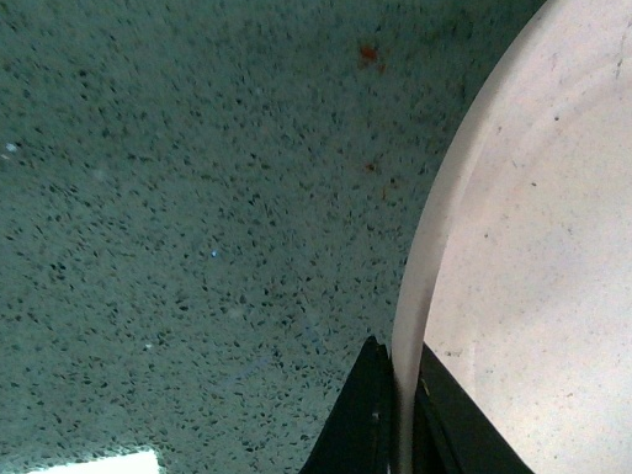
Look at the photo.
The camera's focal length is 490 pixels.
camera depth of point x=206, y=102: 19 cm
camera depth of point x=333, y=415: 7 cm
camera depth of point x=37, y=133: 18 cm
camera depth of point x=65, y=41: 18 cm
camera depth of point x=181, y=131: 19 cm
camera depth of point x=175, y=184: 19 cm
